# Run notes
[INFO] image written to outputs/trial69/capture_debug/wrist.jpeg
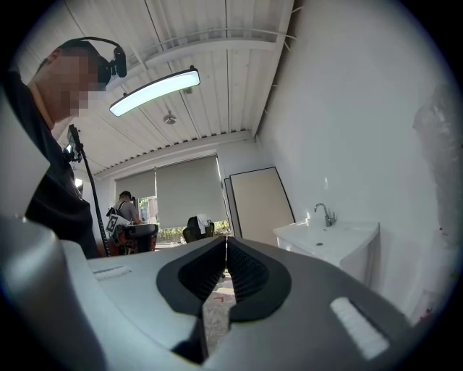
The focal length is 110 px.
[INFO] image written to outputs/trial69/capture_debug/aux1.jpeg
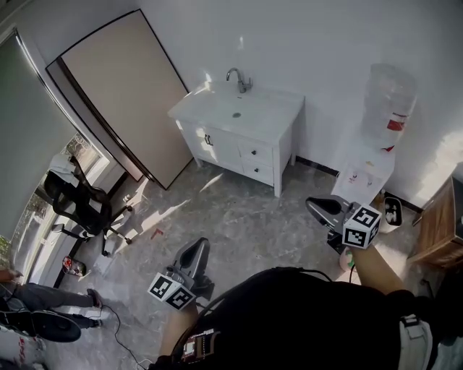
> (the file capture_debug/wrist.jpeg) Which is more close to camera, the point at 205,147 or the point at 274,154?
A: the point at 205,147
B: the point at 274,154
B
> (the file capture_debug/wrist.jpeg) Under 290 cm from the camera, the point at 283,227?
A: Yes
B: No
A
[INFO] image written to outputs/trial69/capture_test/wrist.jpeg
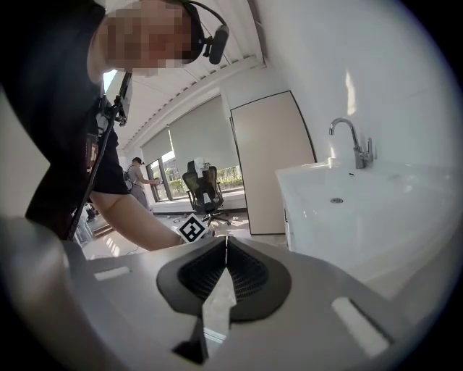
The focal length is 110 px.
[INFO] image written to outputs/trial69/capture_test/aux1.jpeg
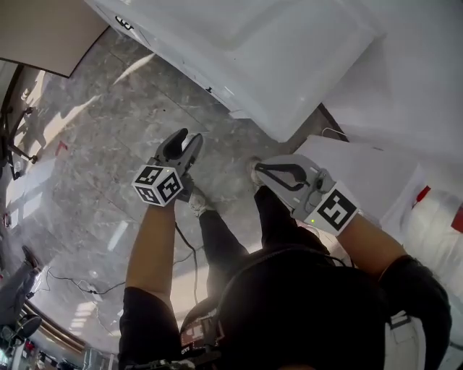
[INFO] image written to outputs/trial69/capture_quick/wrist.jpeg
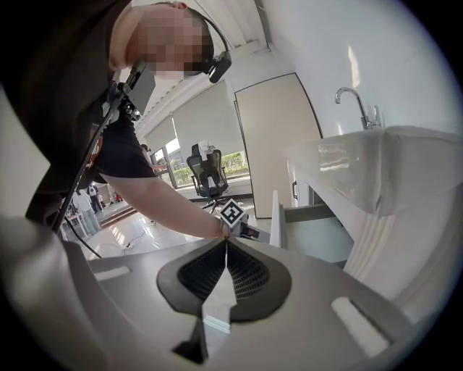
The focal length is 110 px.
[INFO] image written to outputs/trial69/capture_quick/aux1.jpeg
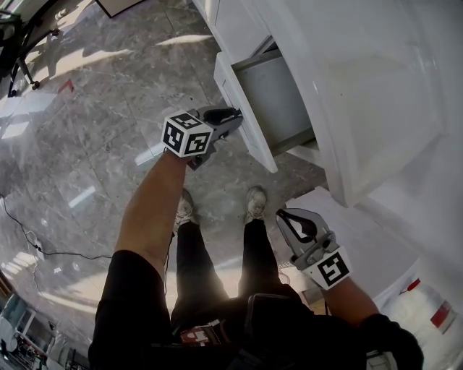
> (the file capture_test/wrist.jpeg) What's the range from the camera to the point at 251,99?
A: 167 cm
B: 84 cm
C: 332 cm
A
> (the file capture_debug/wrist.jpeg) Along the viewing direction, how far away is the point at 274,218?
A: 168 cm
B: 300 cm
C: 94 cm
A
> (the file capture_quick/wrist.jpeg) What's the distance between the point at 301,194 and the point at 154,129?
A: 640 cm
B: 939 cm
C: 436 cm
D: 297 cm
C
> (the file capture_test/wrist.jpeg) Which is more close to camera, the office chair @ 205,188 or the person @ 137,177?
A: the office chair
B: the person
A
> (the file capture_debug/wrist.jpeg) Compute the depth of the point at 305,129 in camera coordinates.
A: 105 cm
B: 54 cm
A
